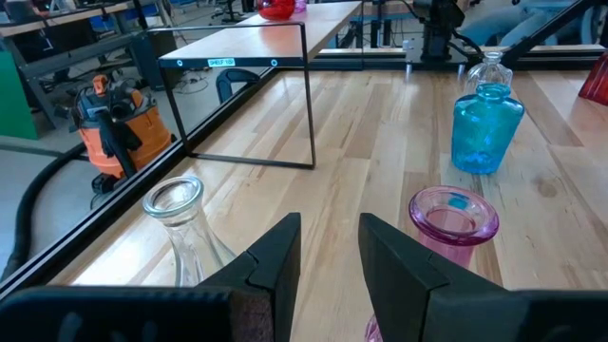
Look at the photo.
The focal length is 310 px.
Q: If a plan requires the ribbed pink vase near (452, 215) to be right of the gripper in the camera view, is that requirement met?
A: Yes.
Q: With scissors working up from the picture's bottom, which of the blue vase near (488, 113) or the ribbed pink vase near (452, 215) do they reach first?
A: The ribbed pink vase.
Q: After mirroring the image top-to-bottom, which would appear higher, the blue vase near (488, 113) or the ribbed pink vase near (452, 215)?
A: The ribbed pink vase.
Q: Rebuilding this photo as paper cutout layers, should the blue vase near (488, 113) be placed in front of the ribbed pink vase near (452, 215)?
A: No.
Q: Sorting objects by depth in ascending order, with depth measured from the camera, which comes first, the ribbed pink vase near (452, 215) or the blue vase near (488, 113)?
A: The ribbed pink vase.
